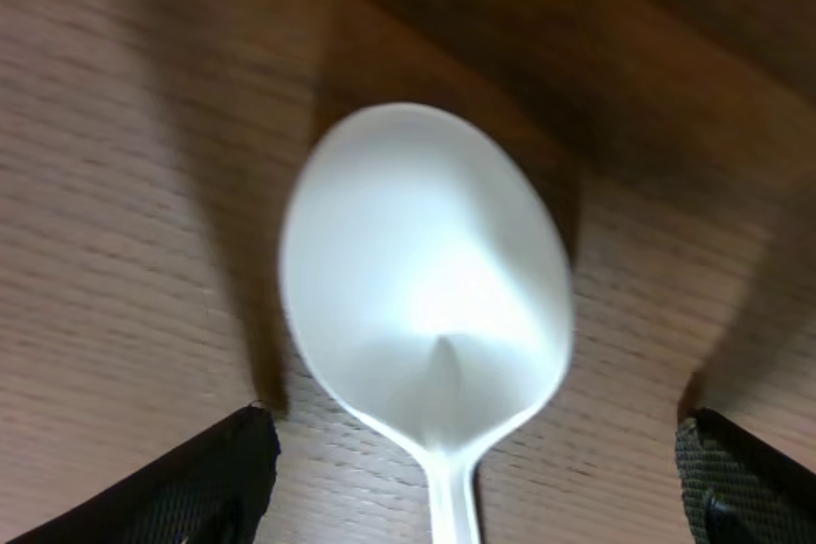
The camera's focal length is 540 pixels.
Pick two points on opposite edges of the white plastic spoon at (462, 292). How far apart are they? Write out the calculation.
Real span ≈ 4.1 cm
Endpoints: (327, 391), (553, 227)
Span in the image = sqrt((553 - 327)^2 + (391 - 227)^2) = 279 px
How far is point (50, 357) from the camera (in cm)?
9.3
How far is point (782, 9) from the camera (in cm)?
6.1
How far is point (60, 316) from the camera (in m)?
0.088
